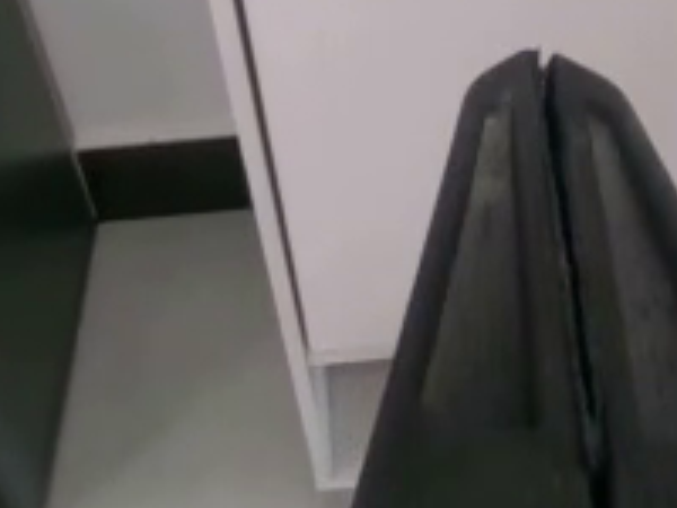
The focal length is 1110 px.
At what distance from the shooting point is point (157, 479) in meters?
0.790

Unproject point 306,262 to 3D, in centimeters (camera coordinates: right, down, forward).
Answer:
(-1.5, 0.4, 60.5)

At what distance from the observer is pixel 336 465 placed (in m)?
0.756

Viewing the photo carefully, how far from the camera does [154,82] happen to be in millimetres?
866

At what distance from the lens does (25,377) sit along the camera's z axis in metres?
0.767

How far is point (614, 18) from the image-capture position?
48.5 cm

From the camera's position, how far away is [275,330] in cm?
85.9

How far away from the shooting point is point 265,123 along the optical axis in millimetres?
535

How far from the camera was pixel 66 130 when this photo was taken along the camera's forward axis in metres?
0.888

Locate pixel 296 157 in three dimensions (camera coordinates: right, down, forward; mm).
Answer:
(-19, -48, 548)

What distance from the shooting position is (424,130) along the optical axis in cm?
53.4

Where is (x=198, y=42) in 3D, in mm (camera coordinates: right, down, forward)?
(-103, -161, 834)
